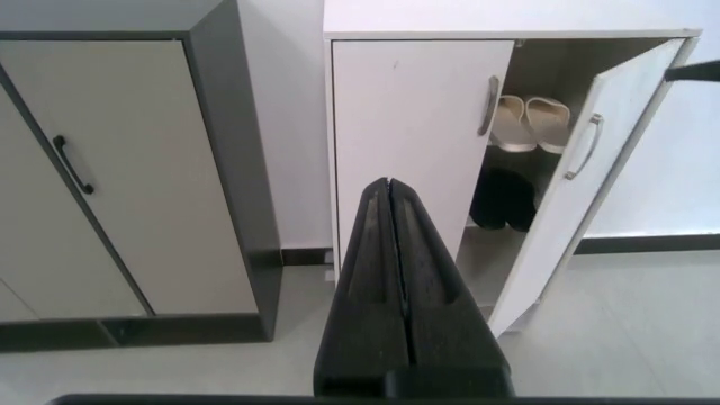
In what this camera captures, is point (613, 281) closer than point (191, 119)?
No

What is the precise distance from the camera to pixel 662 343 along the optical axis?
93.7 centimetres

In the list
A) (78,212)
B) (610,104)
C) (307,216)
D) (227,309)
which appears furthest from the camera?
(307,216)

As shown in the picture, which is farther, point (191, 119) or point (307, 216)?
point (307, 216)

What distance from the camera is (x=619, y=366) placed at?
897 mm

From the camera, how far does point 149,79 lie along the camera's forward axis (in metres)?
0.47

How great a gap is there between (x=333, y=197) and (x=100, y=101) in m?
0.35

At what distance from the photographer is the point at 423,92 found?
1.660ft

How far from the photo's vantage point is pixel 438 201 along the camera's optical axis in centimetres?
64.1

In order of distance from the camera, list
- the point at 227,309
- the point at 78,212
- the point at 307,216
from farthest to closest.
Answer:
the point at 307,216 → the point at 227,309 → the point at 78,212

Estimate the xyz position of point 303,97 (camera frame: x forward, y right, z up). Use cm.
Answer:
(78.6, -11.4, 23.2)

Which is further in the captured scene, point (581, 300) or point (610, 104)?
point (581, 300)

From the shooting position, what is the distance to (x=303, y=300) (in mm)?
1025

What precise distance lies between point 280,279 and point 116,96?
2.246 ft

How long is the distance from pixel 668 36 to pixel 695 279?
93.0cm

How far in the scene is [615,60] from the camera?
0.59m

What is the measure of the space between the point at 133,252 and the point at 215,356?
36.6 cm

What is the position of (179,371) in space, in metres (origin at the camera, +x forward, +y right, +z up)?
(0.885, -0.423, -0.392)

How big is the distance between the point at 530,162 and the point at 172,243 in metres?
0.79

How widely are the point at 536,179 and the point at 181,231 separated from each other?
75.3cm

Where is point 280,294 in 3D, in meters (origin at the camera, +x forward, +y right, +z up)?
(1.040, -0.213, -0.242)

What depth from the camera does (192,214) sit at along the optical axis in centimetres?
62.8

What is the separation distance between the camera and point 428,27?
0.47 meters
